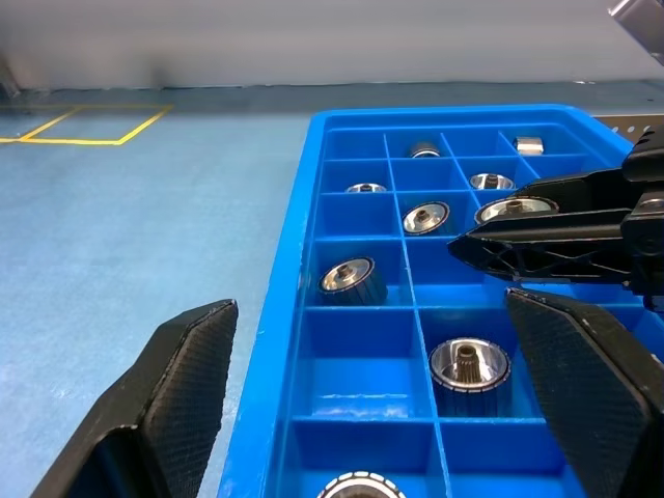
Q: How far does pixel (x=325, y=163) lie from the point of view of this shot?
Options: 25.1 in | 12.1 in
A: 12.1 in
Q: the depth at pixel (x=40, y=287)?
Options: 18.8 in | 8.4 in | 28.1 in | 12.5 in
A: 12.5 in
Q: What's the distance to pixel (x=189, y=425) from the camera position?
Options: 1.4 in | 2.8 in
A: 2.8 in
Q: How far into the scene is pixel (x=291, y=242), counting from the camera?
Options: 4.8 in | 8.2 in
A: 8.2 in
